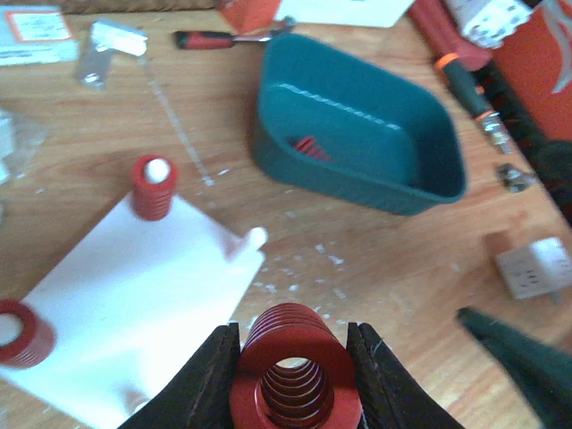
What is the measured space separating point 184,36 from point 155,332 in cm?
29.8

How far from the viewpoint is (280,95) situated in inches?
15.88

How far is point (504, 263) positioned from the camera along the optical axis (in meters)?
0.43

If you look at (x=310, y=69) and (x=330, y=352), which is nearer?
(x=330, y=352)

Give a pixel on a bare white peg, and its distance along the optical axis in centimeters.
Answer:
[256, 238], 23.7 centimeters

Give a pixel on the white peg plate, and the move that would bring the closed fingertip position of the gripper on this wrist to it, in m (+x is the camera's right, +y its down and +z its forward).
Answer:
(134,295), offset (-0.112, 0.021, 0.150)

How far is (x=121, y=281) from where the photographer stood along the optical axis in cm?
24.5

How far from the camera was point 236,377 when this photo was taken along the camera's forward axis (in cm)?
8.2

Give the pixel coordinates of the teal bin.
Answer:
[357, 192]

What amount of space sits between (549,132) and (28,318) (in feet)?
2.57

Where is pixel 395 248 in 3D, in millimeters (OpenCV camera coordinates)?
(114, 33, 383)

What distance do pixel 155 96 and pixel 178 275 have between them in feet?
0.61

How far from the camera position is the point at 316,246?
343 mm

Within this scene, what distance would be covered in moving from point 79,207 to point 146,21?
0.23 metres

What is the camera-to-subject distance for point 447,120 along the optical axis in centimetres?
42.1

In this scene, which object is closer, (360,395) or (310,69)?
(360,395)

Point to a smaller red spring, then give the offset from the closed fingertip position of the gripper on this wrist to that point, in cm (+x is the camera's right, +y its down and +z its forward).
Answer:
(154, 188), offset (-9.2, -5.4, 13.5)

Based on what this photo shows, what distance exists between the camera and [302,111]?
1.338 feet

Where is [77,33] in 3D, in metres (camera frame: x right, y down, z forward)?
(-0.205, -0.177, 0.328)

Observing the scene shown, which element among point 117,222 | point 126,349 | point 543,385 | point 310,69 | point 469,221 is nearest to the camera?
point 543,385

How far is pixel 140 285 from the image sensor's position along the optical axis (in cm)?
24.9

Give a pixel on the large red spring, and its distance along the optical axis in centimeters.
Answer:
(295,380), 10.1 centimeters
